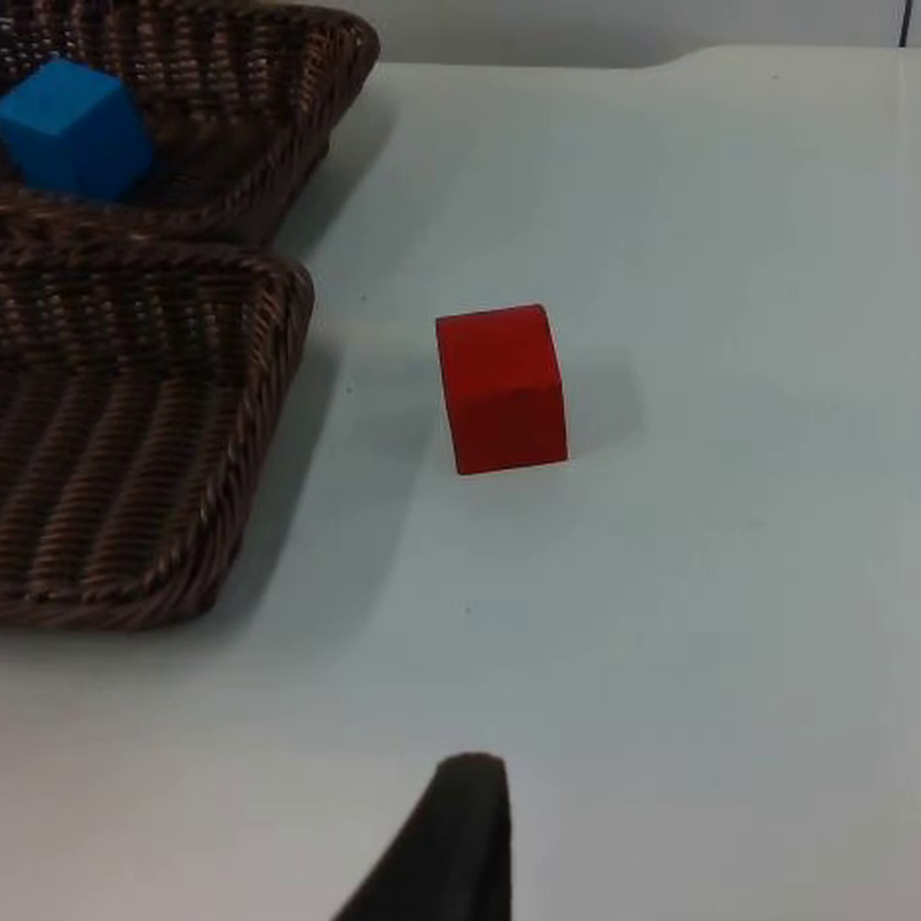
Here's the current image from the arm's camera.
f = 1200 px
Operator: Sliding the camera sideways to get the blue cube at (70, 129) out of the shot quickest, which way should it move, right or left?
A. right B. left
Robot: A. right
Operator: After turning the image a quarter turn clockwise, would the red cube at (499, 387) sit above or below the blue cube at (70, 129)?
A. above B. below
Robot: B. below
